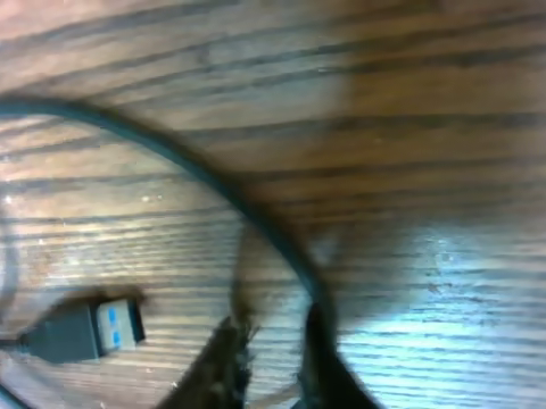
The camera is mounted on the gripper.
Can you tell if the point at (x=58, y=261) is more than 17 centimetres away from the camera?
No
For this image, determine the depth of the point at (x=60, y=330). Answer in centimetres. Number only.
10.2
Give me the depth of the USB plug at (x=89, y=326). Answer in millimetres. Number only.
99
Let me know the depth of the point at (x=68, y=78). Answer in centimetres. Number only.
7.5
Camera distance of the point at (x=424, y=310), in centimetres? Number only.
8.4
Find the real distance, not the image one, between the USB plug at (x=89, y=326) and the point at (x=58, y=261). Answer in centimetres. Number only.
2.1
